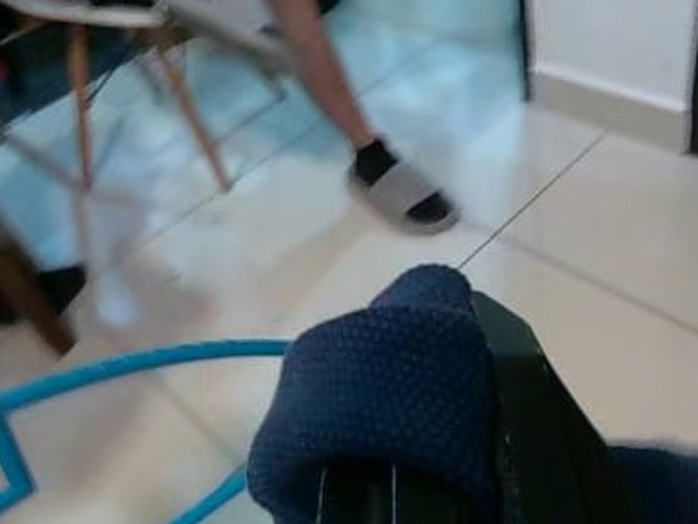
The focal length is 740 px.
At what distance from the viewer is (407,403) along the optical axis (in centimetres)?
7.2

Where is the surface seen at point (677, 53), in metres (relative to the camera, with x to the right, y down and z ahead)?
(0.510, -0.324, 1.098)

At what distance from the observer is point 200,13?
39.05 inches

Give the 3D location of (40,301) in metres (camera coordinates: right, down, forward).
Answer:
(-0.471, 0.060, 1.156)

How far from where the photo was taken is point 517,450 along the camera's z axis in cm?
7.1

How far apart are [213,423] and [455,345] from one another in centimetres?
99.9

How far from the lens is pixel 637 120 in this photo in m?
1.226

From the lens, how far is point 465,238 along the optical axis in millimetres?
1175

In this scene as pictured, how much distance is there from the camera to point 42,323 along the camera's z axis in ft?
3.841

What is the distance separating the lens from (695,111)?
113.9 cm

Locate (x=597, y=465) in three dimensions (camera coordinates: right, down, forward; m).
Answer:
(0.024, 0.020, 0.072)

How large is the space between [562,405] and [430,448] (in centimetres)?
1.8

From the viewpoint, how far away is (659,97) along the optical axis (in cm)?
117.3

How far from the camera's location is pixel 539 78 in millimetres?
1337
